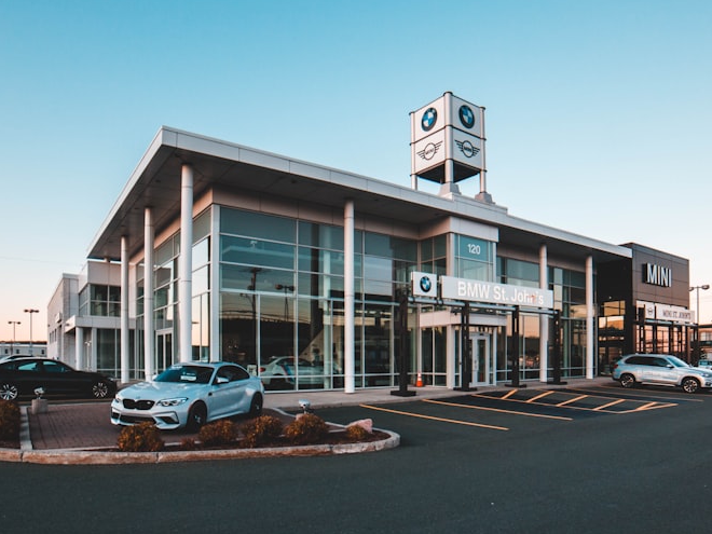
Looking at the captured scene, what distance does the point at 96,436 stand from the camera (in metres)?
11.5

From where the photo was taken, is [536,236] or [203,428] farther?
[536,236]

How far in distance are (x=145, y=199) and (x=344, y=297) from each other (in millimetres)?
8652

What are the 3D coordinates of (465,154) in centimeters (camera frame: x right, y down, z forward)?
(559, -570, 2914)

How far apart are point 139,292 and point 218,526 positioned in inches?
1116

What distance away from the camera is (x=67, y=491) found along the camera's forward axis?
7594mm

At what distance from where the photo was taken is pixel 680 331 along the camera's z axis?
39592mm

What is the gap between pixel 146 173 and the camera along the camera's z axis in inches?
773

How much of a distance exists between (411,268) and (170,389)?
52.6 feet

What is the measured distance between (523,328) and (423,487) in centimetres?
2390

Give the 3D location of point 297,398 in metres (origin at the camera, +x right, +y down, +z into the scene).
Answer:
(-2.00, 4.53, 19.84)

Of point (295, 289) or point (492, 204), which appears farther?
point (492, 204)

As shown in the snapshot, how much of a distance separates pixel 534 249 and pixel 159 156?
856 inches

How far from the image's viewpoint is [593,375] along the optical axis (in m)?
33.9

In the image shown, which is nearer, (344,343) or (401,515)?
(401,515)

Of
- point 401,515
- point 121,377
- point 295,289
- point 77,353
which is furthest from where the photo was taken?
point 77,353

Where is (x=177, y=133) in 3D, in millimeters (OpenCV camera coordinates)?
(-5172, -3890, 17054)

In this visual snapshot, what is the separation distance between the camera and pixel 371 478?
8.45m

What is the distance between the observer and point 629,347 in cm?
3634

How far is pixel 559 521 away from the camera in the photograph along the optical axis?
248 inches

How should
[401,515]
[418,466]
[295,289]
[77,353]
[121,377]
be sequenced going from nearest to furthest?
[401,515] < [418,466] < [295,289] < [121,377] < [77,353]

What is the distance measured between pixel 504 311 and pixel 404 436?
610 inches

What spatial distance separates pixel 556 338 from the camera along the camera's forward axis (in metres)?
27.9
